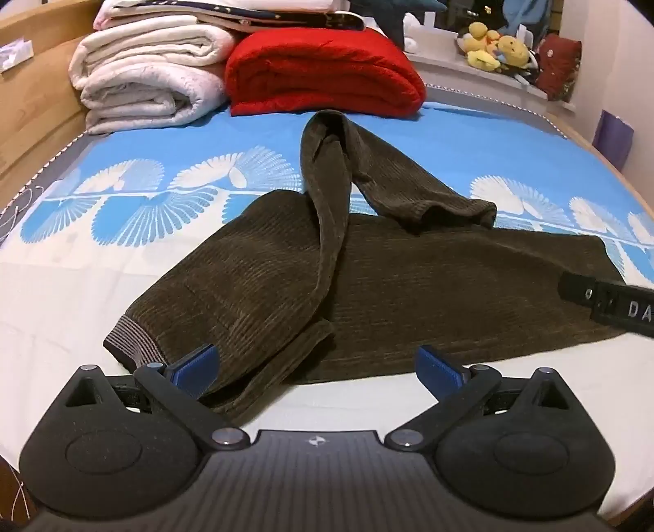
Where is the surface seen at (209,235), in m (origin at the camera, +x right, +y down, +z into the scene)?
(-0.172, -0.060, 0.449)

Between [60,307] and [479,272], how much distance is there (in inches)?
25.18

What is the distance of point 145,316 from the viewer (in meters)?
0.282

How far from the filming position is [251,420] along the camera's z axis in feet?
0.892

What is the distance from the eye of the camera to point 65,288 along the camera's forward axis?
368 millimetres

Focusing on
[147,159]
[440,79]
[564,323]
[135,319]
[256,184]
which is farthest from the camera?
[440,79]

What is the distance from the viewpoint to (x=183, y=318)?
0.294 meters

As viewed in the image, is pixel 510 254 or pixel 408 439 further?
pixel 510 254

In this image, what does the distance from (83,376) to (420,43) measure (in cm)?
181.3

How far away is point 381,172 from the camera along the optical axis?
0.528 m

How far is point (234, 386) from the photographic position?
27.1cm

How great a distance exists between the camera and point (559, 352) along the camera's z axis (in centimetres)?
31.0

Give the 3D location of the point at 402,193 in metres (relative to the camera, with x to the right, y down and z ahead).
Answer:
(0.141, -0.139, 0.498)

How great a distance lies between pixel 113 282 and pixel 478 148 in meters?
0.874

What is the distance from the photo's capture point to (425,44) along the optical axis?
123.2 centimetres

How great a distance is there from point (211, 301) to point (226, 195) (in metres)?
0.265

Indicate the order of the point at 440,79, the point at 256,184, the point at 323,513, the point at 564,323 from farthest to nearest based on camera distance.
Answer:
the point at 440,79, the point at 256,184, the point at 564,323, the point at 323,513

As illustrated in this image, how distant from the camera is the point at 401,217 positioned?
1.458ft

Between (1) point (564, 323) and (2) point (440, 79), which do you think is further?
(2) point (440, 79)

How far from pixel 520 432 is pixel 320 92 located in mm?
889

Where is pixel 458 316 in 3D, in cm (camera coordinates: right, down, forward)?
(17.3, 5.3, 35.0)

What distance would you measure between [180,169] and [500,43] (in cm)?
150.2

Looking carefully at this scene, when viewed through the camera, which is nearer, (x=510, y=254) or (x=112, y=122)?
(x=510, y=254)
